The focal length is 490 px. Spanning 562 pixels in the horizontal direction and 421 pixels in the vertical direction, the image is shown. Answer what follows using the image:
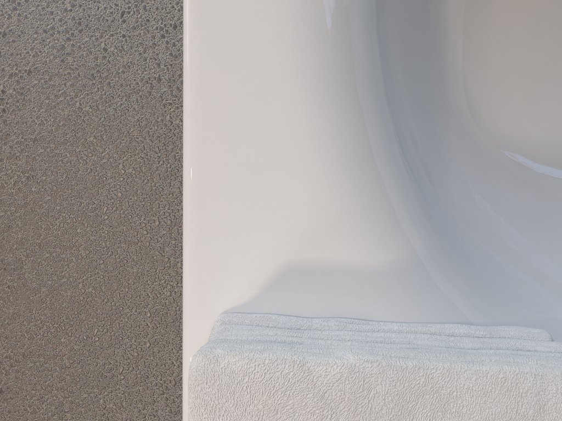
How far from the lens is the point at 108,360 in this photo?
96 centimetres

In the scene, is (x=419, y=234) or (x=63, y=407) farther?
(x=63, y=407)

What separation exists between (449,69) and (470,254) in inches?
16.7

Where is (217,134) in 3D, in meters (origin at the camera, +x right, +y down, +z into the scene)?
(-0.06, -0.07, 0.46)

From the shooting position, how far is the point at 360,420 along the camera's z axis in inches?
12.8

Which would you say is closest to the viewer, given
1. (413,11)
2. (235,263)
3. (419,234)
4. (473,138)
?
(235,263)

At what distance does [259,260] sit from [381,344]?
136 mm

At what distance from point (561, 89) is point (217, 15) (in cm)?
77

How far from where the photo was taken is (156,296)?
96cm

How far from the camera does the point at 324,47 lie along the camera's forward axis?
0.47 metres

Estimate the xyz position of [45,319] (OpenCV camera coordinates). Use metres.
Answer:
(-0.46, 0.22, 0.96)

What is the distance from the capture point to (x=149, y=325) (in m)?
0.96

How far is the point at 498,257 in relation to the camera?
26.7 inches

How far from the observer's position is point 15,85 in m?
0.96

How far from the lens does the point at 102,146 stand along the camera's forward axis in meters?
0.96

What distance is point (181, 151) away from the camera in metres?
0.96

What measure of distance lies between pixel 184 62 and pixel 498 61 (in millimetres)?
712

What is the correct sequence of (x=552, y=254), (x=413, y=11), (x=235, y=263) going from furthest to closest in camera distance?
(x=413, y=11) → (x=552, y=254) → (x=235, y=263)

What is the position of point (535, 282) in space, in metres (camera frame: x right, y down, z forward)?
(0.35, 0.10, 0.66)

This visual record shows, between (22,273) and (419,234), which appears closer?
(419,234)

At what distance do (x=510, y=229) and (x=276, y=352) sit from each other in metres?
0.58

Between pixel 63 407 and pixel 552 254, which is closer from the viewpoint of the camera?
pixel 552 254

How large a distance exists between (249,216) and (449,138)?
54 cm
